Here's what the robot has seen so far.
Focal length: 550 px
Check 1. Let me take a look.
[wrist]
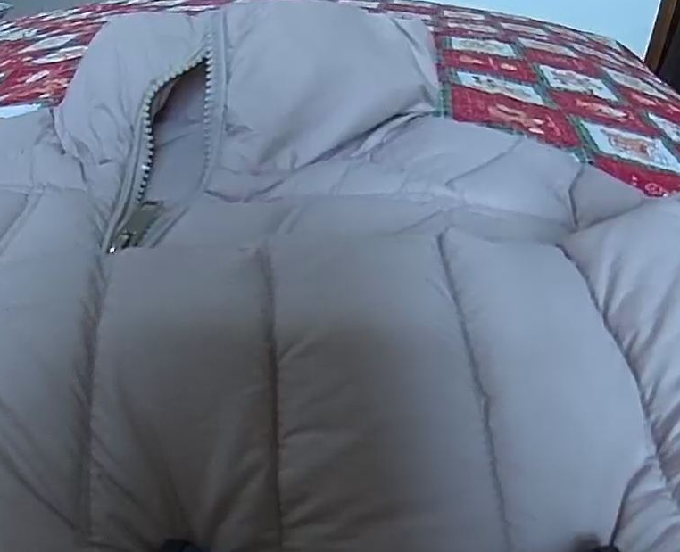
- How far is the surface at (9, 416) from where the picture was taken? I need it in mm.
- ~103 mm
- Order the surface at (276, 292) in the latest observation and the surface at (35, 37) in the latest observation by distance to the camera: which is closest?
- the surface at (276, 292) in the latest observation
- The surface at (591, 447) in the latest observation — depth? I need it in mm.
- ~104 mm
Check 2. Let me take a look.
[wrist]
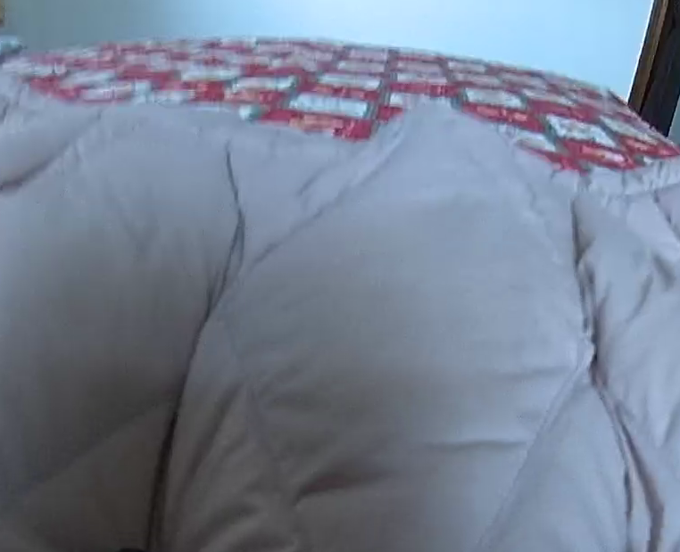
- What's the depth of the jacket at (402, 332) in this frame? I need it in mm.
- ~118 mm
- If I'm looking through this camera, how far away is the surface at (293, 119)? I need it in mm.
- ~481 mm
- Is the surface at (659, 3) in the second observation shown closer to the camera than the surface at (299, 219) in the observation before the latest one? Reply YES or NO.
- NO
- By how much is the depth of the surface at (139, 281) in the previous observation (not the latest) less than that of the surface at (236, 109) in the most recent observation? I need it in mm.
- 369 mm
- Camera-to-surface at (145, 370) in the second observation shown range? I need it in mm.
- ~125 mm
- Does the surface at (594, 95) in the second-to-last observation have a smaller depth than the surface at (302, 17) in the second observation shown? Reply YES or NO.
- YES
